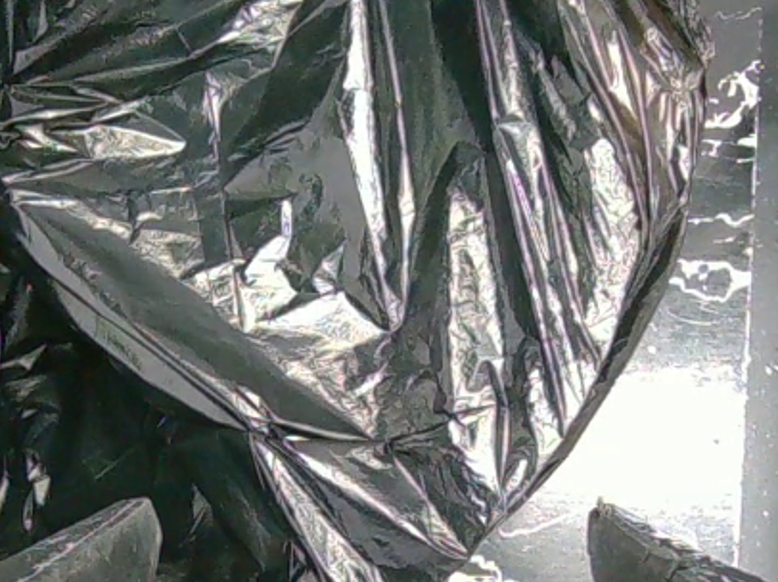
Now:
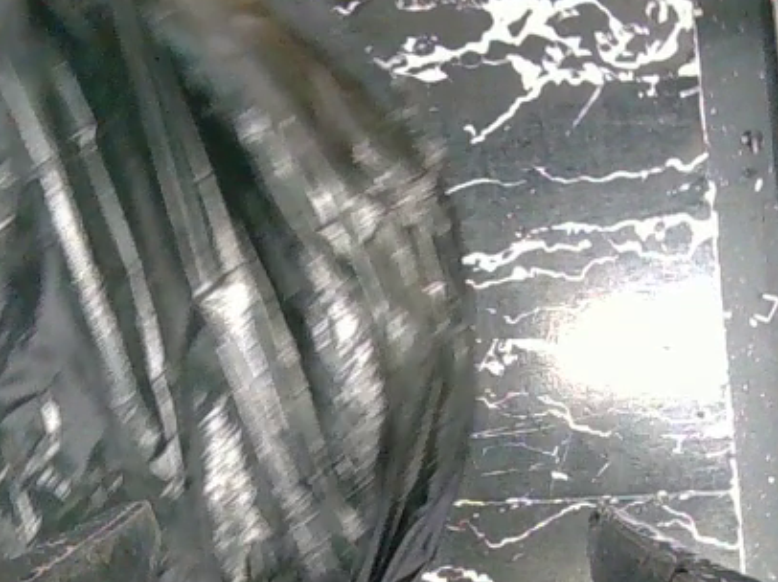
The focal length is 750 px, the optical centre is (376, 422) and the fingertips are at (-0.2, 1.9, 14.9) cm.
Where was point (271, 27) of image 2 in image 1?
out of view
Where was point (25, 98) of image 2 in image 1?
out of view
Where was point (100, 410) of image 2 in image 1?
[342, 225]
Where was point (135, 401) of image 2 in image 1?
[379, 221]
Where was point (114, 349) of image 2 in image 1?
[368, 171]
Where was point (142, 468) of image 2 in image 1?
[366, 291]
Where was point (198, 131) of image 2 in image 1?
out of view
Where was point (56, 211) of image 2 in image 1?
[353, 32]
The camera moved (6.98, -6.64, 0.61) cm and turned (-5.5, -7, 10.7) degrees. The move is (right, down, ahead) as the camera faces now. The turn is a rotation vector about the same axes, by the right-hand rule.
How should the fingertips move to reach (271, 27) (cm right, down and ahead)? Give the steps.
Same point in image 1: out of view, so can't triangulate
Depth by eye ≈ 16.1 cm
Right of the camera = (x - centre x) × depth / focal length = (271 - 376) × 16.1 / 750 = -2.3 cm
Down from the camera = (y - centre y) × depth / focal length = (27 - 422) × 16.1 / 750 = -8.5 cm
From the fingertips = (right, down, depth) - fingertips = (-2.3, -8.5, 16.1) - (-0.2, 1.9, 14.9) = (-2.1, -10.4, 1.2) cm
Would closing now pinch that exact spot? no
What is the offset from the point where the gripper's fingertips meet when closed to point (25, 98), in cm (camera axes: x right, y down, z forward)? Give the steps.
Same point in image 1: out of view, so can't triangulate
Depth by eye ≈ 17.0 cm
Right of the camera ≈ -8.1 cm
Down from the camera ≈ -7.4 cm
From the fingertips = (right, down, depth) - fingertips = (-8.1, -7.4, 17.0) - (-0.2, 1.9, 14.9) = (-7.9, -9.3, 2.1) cm
Would closing now pinch that exact spot? no
